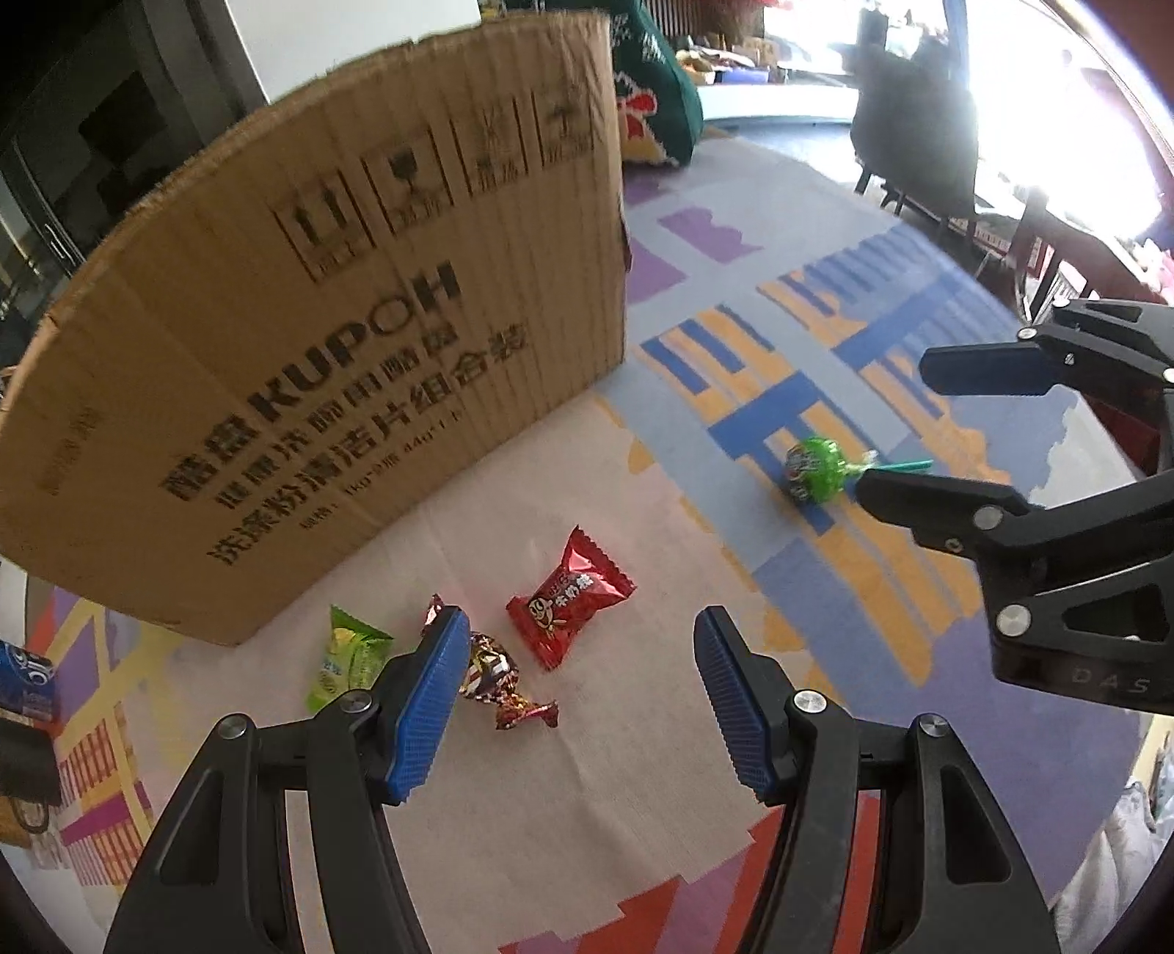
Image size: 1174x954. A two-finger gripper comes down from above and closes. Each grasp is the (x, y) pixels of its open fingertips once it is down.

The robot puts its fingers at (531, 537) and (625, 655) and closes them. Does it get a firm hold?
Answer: Yes

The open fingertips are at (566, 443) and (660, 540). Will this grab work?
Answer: No

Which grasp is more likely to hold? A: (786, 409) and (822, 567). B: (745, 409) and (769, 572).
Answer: A

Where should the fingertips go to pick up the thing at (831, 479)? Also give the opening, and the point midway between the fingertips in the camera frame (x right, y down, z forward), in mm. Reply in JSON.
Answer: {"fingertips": [[780, 413], [834, 558]], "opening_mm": 63, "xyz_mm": [86, -7, 157]}

